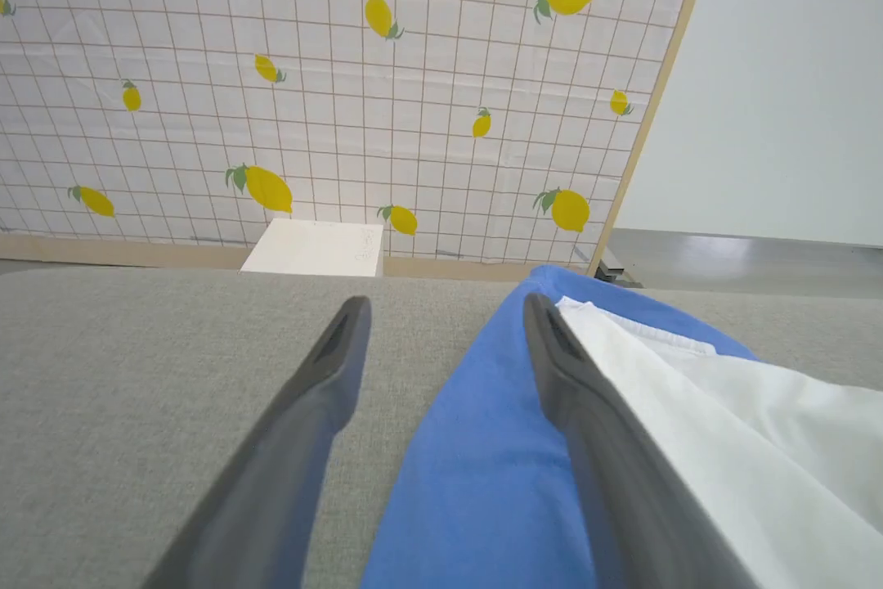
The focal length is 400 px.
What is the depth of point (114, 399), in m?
0.20
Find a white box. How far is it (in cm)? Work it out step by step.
Position in the image: (315, 247)
Endpoints: (256, 244), (381, 250)
Apparent span = √((381 - 256)² + (250 - 244)²) = 125 px
Real span ≈ 22.8 cm
Distance = focal length × real span / apparent span = 400 × 22.8 / 125 = 73.0 cm
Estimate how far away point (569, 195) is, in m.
0.79
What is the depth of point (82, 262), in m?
0.84
